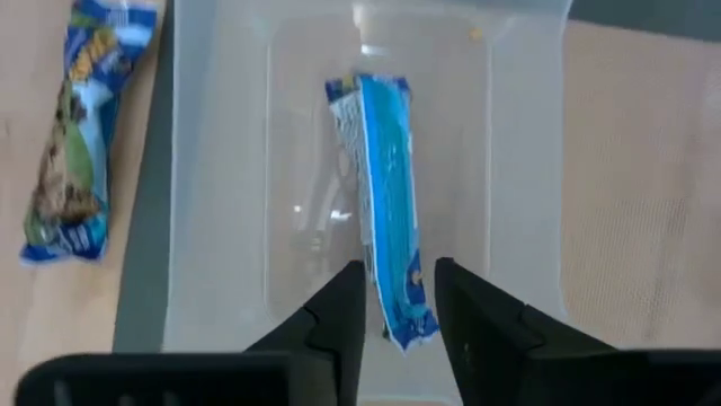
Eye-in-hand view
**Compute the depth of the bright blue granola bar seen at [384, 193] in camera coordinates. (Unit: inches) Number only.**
5

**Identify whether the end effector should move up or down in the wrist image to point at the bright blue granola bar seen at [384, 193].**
up

